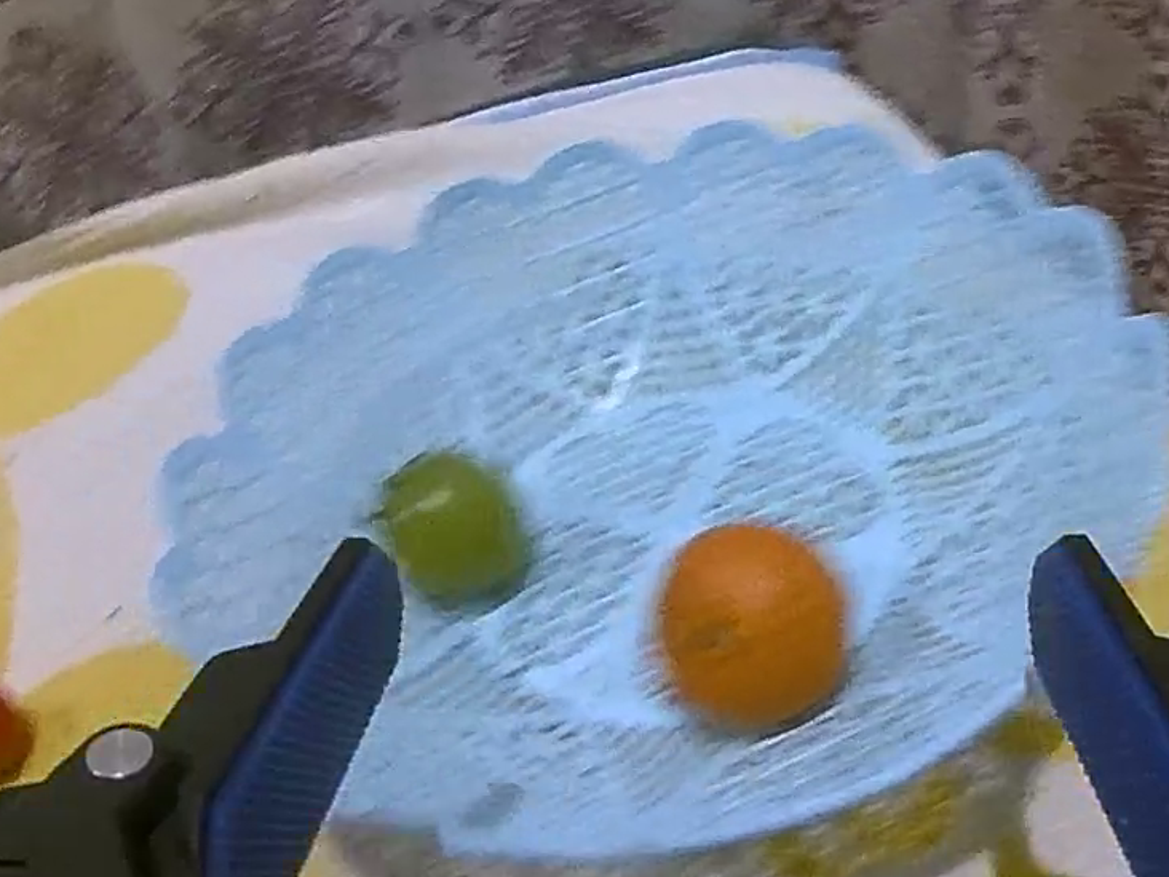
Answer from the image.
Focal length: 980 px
the small orange near (748, 615) width estimate (cm) = 3.4
nearest pick (the green tomato near (446, 507), the small orange near (748, 615)) = small orange
Distance (the small orange near (748, 615), the green tomato near (446, 507)) (cm) = 7.9
